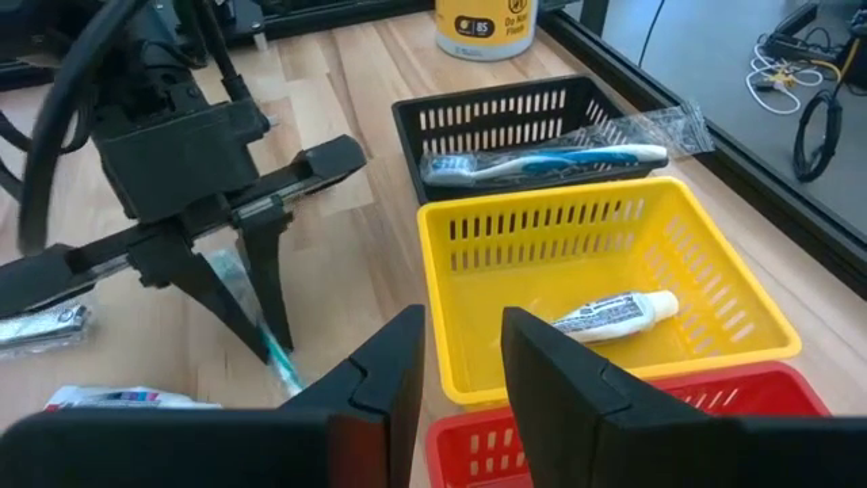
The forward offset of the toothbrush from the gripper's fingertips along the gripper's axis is 197 millimeters.
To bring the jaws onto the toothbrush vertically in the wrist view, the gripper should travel 6 millimeters up.
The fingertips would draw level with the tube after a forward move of 110 millimeters.
